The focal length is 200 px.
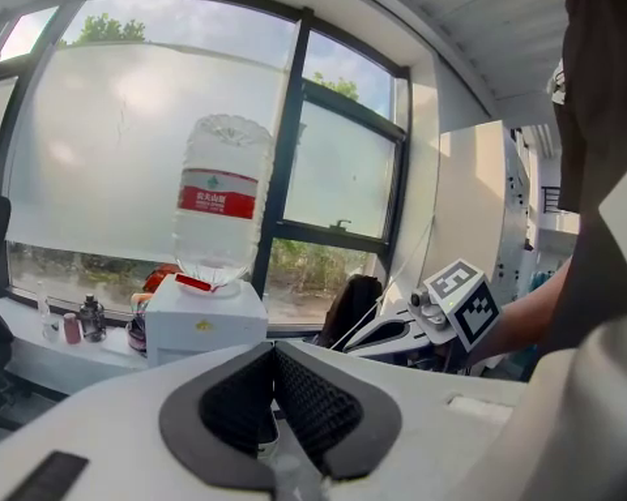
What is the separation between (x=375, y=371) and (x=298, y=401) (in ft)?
0.12

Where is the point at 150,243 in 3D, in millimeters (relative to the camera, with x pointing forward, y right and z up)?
(803, -835, 28)

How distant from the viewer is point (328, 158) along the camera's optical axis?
3.754 ft

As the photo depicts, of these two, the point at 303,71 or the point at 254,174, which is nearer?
the point at 254,174

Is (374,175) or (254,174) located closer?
(254,174)

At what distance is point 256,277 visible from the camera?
1.01 meters

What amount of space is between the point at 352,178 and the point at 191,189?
3.511ft

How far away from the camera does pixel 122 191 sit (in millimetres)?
681

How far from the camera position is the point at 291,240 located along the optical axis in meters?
1.12

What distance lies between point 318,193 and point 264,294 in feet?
2.26

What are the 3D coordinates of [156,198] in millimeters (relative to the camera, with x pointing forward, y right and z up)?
(775, -788, 260)

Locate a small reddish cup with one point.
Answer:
(72, 329)

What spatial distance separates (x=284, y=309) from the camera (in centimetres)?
125.2

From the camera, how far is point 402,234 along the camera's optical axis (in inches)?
54.79

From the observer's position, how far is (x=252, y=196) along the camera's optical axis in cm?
45.2

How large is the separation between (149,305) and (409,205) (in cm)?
153.5

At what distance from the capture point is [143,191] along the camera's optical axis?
0.73 meters

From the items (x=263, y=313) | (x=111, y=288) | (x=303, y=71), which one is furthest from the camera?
(x=303, y=71)
